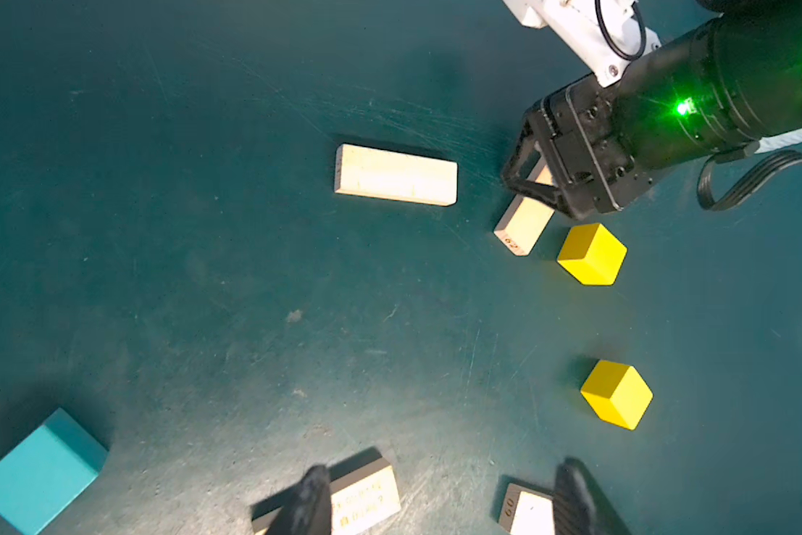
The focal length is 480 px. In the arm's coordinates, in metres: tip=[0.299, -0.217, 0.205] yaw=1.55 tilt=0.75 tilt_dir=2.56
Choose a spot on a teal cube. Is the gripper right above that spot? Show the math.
Teal cube: pixel (48, 470)
Spot straight below the gripper: (276, 359)
Error right in the image ≈ -0.090 m
Error up in the image ≈ -0.032 m
Image right, in the arm's axes = (cos(yaw), sin(yaw)) = (cos(1.55), sin(1.55)) = (0.021, 1.000)
Image up, in the arm's axes = (-sin(yaw), cos(yaw)) = (-1.000, 0.021)
Move = error right × image right + error up × image up = -0.090 × (0.021, 1.000) + (-0.032) × (-1.000, 0.021) = (0.030, -0.091) m
New position = tip + move = (0.299, -0.217) + (0.030, -0.091) = (0.329, -0.308) m
Distance to move = √(0.030² + (-0.091)²) = 0.096 m
Lined up (within 0.02 m)? 0.096 ≥ 0.02, so no
